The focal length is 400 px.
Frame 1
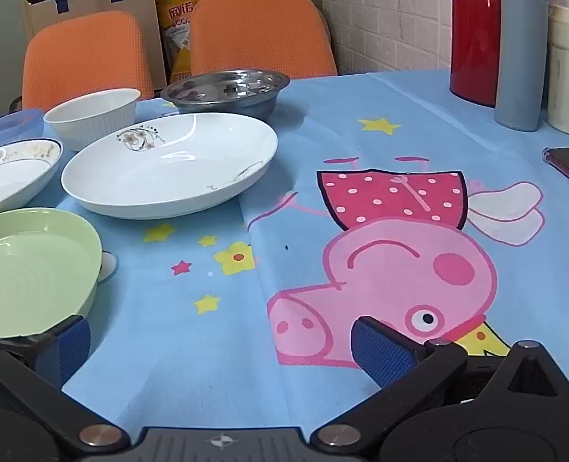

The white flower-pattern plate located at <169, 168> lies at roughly 34.7 centimeters from the camera.
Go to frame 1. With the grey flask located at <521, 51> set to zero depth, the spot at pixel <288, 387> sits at -19.4 centimeters.
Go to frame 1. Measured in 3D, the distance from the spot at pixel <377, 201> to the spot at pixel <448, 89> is 34.9 centimeters.
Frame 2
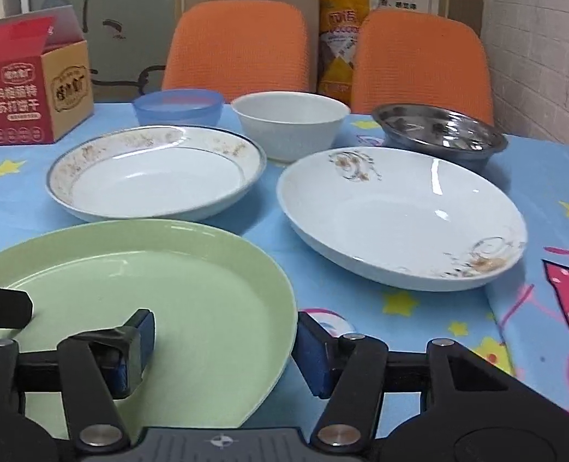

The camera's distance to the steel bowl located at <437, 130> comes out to 40.8 centimeters.
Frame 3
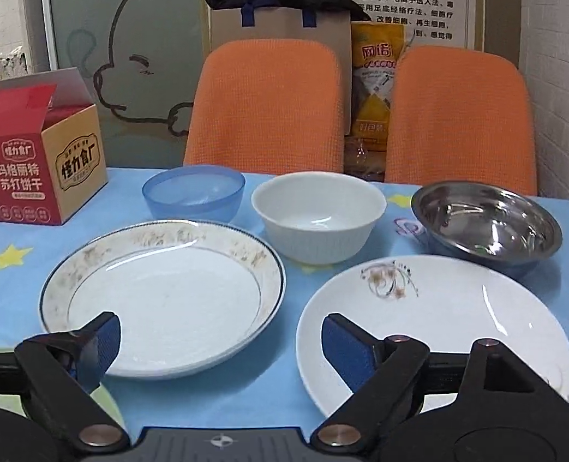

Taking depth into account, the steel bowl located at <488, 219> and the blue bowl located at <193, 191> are 30.1 centimeters apart.
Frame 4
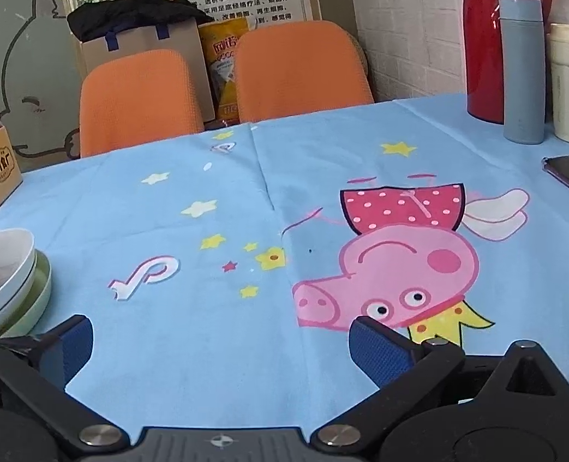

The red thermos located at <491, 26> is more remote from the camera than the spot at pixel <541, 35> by 9.6 centimeters.
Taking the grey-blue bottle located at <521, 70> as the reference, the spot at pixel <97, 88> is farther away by 58.6 centimeters.
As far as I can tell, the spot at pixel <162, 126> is 100.5 centimeters from the camera.
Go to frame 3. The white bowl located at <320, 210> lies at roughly 38.5 centimeters from the camera.
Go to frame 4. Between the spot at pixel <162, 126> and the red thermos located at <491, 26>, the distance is 81.7 centimeters.
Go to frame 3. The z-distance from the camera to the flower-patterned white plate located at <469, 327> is 25.9 centimeters.
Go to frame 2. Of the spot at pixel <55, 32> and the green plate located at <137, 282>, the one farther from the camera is the spot at pixel <55, 32>.
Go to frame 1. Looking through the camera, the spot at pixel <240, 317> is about 20.1 centimeters away.
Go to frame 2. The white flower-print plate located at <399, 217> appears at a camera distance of 30.1 centimeters.
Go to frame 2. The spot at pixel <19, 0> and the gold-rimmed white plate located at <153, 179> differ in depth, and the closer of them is the gold-rimmed white plate located at <153, 179>.
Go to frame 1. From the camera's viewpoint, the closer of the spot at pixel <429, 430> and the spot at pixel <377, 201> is the spot at pixel <429, 430>.
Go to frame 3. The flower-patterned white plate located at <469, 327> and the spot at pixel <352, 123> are 98.4 centimeters apart.
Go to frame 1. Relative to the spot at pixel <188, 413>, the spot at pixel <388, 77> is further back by 42.4 centimeters.
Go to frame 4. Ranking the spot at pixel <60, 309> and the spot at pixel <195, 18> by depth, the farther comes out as the spot at pixel <195, 18>.
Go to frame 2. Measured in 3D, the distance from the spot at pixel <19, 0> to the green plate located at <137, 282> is 179.4 centimeters.
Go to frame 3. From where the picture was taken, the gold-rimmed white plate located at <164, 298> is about 29.4 centimeters away.
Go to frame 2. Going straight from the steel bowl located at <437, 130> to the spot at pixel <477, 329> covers 26.3 centimeters.
